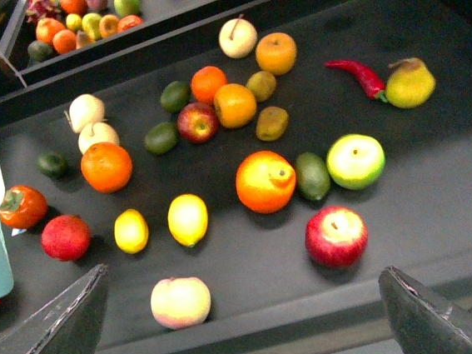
Q1. If the peach located at column 181, row 301 tows the red apple located at column 335, row 234 behind it, which way is the pair heading in the image, left or right?
A1. left

Q2. If the green apple located at column 355, row 161 were shoved sideways into the peach located at column 181, row 301, which side of the green apple located at column 355, row 161 would take the hit, right or left, as the camera sees it?
A2. left

Q3. Trimming the image upward from its lower edge, which of the peach located at column 181, row 301 or the green apple located at column 355, row 161 is the last to be trimmed off?
A3. the green apple

Q4. If the gripper is at the image centre, which way, left or right, must it move in the image to get away from the green apple located at column 355, row 161?
A4. left

Q5. To make the lemon located at column 188, row 219's bounding box enclose the red apple located at column 335, row 234 as well, do you extend it on the right or left side?
A5. right

